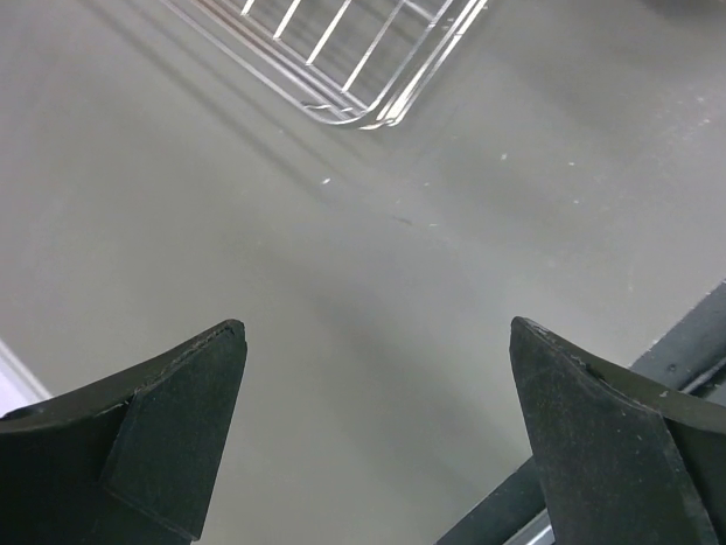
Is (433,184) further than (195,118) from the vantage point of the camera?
No

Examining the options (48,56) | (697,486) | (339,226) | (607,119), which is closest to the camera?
(697,486)

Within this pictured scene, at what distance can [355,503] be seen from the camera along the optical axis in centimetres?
33.9

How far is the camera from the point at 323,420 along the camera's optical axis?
33.9cm

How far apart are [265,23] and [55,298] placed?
295 mm

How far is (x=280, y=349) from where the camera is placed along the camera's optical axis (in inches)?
13.50

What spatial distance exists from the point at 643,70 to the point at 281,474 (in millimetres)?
367

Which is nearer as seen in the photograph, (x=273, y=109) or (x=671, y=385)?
(x=671, y=385)

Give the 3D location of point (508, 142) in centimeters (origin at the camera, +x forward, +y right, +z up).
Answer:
(28.1, 9.0, 8.1)

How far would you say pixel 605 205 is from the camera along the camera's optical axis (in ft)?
0.881

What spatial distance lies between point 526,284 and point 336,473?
7.73 inches

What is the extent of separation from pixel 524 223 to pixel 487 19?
12.8 centimetres

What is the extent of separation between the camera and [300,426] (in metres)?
0.345

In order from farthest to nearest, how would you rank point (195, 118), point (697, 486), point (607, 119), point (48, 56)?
point (48, 56), point (195, 118), point (607, 119), point (697, 486)

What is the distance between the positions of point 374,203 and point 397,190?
1.8 centimetres

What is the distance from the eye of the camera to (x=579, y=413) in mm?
95

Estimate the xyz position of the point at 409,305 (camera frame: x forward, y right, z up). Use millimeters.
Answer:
(311, 31, -22)

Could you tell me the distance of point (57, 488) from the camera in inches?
2.55

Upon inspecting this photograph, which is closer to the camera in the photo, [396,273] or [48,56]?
[396,273]

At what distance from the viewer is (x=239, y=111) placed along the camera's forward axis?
0.332 m

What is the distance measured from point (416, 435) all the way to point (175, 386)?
0.819 ft

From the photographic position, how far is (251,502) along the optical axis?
366mm

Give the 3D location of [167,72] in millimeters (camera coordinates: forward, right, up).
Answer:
(346, -149, 152)
